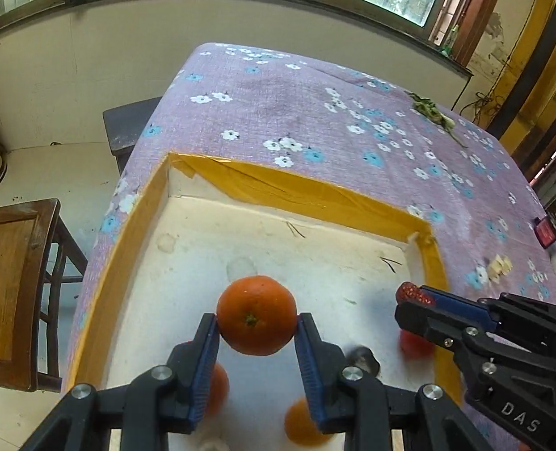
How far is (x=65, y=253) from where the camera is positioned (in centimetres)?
56.7

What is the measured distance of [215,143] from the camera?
274 millimetres

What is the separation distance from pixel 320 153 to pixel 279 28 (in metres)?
0.99

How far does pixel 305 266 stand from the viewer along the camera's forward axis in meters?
0.20

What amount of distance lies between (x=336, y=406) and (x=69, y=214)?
134.0 centimetres

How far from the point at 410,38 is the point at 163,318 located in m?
1.43

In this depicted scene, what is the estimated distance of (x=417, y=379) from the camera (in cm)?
17.2

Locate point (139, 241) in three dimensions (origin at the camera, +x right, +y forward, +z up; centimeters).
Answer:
(-8.8, 16.0, -0.9)

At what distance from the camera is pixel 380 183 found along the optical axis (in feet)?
1.00

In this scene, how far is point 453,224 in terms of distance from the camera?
29.7cm

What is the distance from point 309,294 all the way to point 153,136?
22.3 cm

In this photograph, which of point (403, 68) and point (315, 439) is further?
point (403, 68)

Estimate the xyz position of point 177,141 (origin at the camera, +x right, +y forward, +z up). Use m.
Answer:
(-0.101, 0.261, 0.089)

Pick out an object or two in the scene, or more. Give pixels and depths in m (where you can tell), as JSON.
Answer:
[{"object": "orange tangerine", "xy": [257, 315], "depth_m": 0.103}, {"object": "dark round fruit", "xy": [364, 359], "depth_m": 0.153}, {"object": "red jar", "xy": [546, 232]}, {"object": "red fruit", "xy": [415, 344], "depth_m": 0.170}, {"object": "yellow-rimmed tray", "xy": [304, 194], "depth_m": 0.211}]

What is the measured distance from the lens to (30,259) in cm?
38.7

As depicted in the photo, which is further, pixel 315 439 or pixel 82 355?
pixel 315 439

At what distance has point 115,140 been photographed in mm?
648

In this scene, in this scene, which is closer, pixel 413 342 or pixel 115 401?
pixel 115 401
